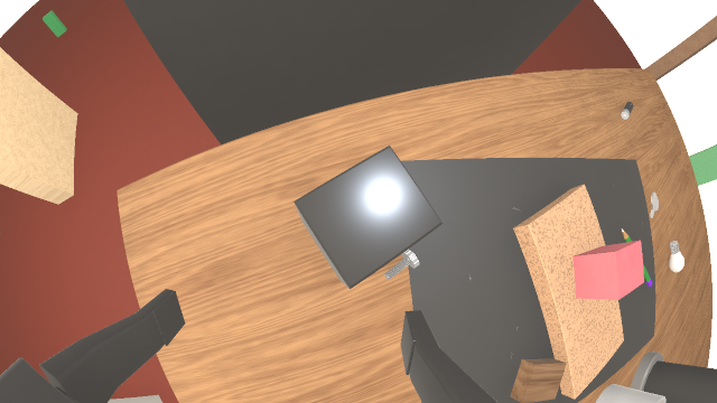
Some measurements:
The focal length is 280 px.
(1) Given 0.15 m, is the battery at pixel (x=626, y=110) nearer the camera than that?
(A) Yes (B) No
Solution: (B)
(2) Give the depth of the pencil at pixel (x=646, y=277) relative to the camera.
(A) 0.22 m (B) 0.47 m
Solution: (A)
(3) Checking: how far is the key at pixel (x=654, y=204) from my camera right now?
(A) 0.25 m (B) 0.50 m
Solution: (A)
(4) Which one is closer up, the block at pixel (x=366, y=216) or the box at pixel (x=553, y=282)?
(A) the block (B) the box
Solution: (A)
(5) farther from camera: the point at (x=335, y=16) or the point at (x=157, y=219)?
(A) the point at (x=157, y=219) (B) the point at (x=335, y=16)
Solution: (B)
